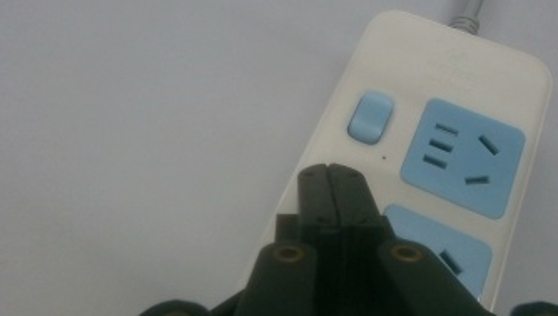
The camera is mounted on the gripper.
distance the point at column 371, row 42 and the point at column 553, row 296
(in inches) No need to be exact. 5 in
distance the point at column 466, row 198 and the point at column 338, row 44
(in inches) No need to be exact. 4 in
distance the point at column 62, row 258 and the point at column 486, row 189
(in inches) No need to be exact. 6 in
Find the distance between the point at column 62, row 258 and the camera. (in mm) 146 mm
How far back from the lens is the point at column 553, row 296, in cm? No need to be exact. 13 cm
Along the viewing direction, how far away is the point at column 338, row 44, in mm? 177 mm
